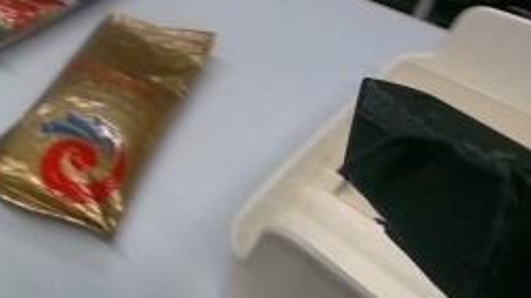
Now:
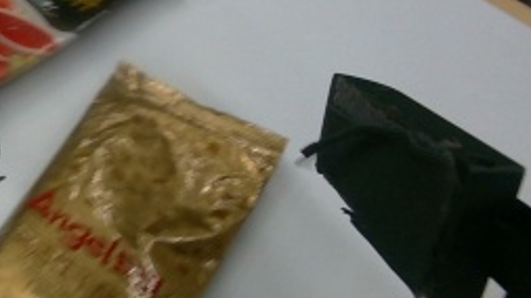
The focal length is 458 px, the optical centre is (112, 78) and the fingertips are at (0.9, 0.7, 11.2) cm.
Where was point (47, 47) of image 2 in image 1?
[60, 5]
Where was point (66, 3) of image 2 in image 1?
out of view
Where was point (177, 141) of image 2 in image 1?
[150, 40]
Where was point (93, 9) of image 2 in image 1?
out of view
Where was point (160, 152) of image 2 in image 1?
[141, 45]
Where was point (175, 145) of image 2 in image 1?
[149, 42]
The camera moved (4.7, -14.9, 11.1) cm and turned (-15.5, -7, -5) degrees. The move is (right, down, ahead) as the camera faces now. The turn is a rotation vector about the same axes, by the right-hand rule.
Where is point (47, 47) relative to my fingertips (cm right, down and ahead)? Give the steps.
Same point in image 1: (60, 5)
Lens distortion: small
With the camera's turn undone = (60, 5) rotated by (15.5, 7, 5) degrees = (127, -133)
Shift in y = -133 - 47 = -180 px
Pixels from centre = -133 - 78 = -211 px
Depth = (focal length * move down - pixels from centre * move ahead) / shift = (458 * (-14.9) - (-211) * 11.1) / (-180) = (-6824.2 - (-2342.1)) / (-180) = -4482.1 / (-180) = 24.9 cm
Right of the camera = (x - centre x) * depth / focal length = (47 - 112) * 24.9 / 458 = -3.5 cm
Down from the camera = (y - centre y) * depth / focal length = (47 - 78) * 24.9 / 458 = -1.7 cm
Offset = (right, down, depth) - fingertips = (-3.5, -1.7, 24.9) - (0.9, 0.7, 11.2) = (-4.4, -2.4, 13.7) cm
Between the fingers? no
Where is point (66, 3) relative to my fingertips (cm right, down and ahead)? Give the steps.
Same point in image 1: out of view, so can't triangulate
Estimated depth: about 27.6 cm
Right of the camera = (x - centre x) * depth / focal length = (66 - 112) * 27.6 / 458 = -2.8 cm
Down from the camera = (y - centre y) * depth / focal length = (3 - 78) * 27.6 / 458 = -4.5 cm
Offset = (right, down, depth) - fingertips = (-2.8, -4.5, 27.6) - (0.9, 0.7, 11.2) = (-3.7, -5.2, 16.4) cm
Between the fingers? no
